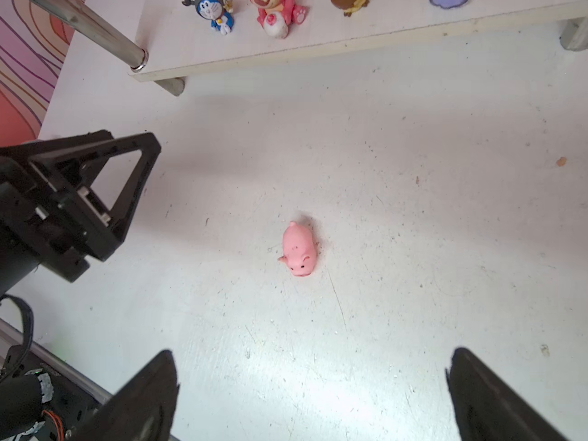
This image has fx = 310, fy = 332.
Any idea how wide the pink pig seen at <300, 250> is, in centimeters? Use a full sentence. From the image, the width of the pink pig seen at <300, 250> is estimated at 3.3 cm.
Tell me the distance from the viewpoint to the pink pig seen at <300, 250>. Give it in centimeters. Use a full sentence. In this image, the depth of the pink pig seen at <300, 250> is roughly 29.6 cm.
